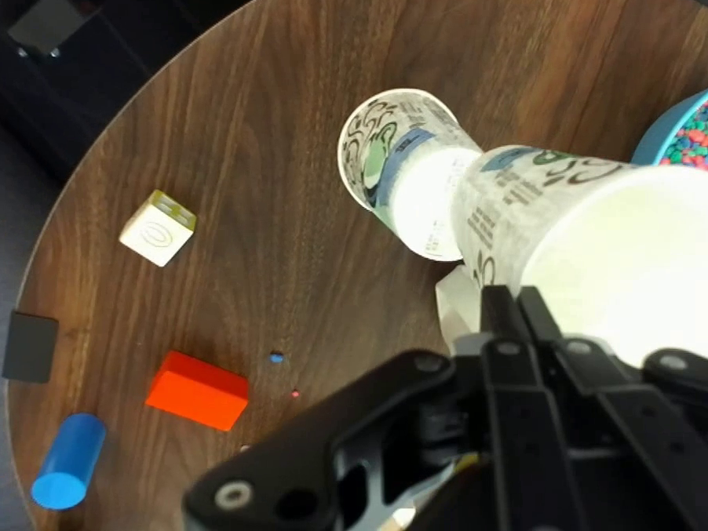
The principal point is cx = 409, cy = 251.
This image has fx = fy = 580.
Estimate the camera-relative 3D coordinates of the blue cylinder. Units: mm. Axes: x right, y down, z forward. Answer: (-218, 134, 368)
